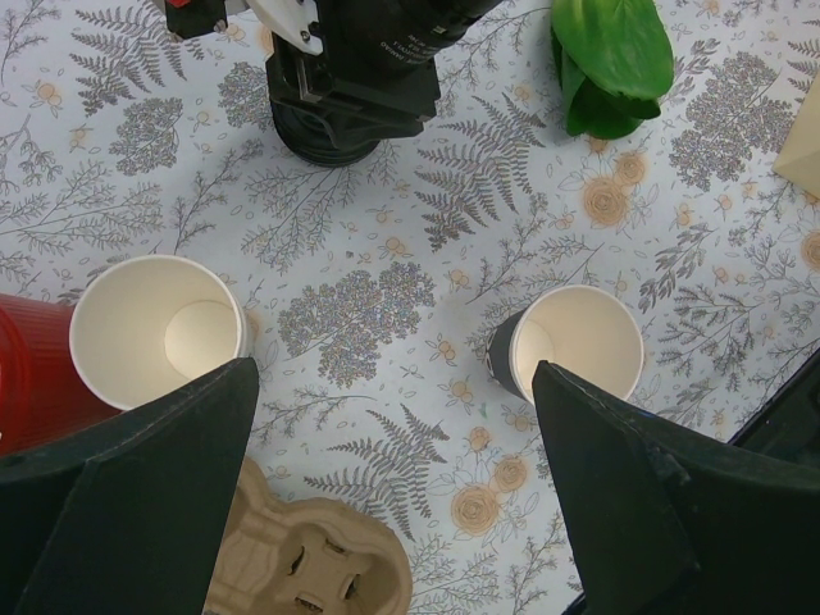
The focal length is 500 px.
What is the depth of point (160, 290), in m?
0.320
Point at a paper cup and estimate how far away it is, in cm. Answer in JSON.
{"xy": [158, 320], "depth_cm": 35.0}
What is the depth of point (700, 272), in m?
0.455
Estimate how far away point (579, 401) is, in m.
0.113
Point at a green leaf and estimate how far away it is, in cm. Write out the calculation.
Location: (616, 39)
Edges: (564, 49), (670, 49)
Apparent span = 670 − 564 = 106 px
Real span ≈ 8.6 cm
Depth = focal length × real span / apparent span = 500 × 8.6 / 106 = 40.6 cm
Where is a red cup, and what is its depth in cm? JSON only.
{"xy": [46, 404], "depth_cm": 26.8}
